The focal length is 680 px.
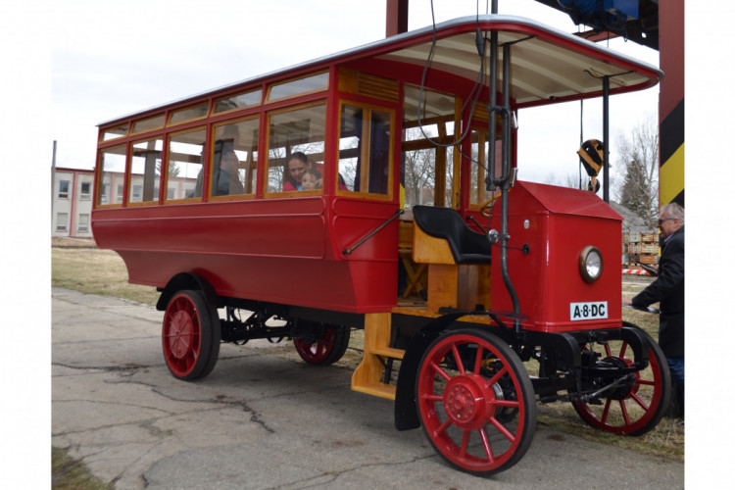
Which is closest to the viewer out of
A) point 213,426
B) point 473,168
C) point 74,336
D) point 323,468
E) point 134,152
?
point 323,468

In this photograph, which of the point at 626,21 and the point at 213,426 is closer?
the point at 213,426

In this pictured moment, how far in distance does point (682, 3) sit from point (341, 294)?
138 inches

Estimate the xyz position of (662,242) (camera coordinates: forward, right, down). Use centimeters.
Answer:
(522, 227, -2)

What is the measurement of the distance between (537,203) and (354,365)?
3888mm

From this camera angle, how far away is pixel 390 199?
5.23 metres

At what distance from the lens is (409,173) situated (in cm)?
616

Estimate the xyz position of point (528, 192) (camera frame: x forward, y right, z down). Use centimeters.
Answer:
(422, 100, -33)

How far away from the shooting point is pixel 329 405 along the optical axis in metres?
5.72

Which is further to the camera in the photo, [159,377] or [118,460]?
[159,377]

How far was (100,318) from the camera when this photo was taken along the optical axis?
1123cm

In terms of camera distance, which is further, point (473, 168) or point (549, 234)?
point (473, 168)

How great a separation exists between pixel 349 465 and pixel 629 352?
4.68 meters

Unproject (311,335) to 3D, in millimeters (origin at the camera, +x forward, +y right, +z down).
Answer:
(6477, -537, 864)

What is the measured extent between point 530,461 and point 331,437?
1365mm

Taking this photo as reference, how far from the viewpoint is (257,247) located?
222 inches

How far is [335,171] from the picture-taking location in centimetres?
490

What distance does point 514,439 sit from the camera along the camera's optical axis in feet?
12.4

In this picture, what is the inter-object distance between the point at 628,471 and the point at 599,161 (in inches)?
80.8

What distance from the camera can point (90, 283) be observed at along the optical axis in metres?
17.7

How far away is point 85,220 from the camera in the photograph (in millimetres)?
52469

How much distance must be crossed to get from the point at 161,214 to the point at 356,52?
3.07 metres

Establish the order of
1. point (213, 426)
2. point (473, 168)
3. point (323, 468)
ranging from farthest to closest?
point (473, 168) → point (213, 426) → point (323, 468)
